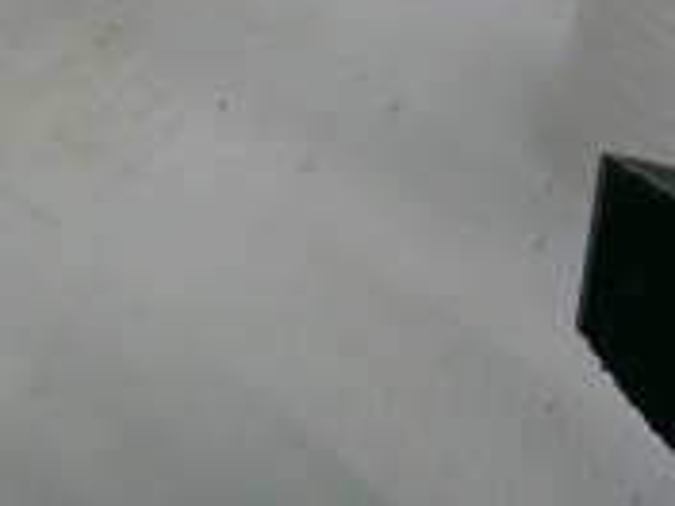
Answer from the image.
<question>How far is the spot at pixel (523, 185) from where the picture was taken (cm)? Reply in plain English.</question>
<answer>20.3 centimeters.</answer>
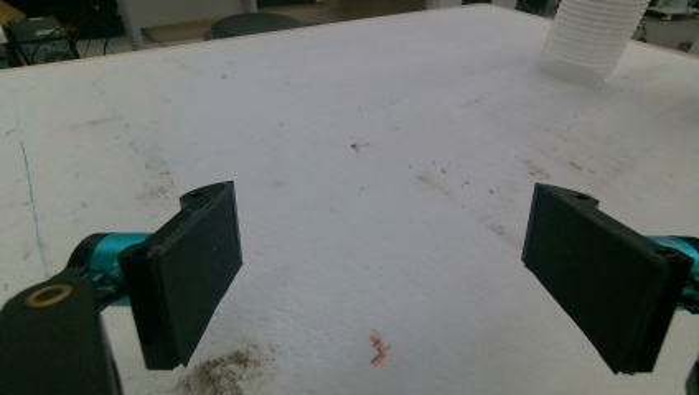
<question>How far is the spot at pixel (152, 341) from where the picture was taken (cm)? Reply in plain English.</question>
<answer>6.7 centimeters.</answer>
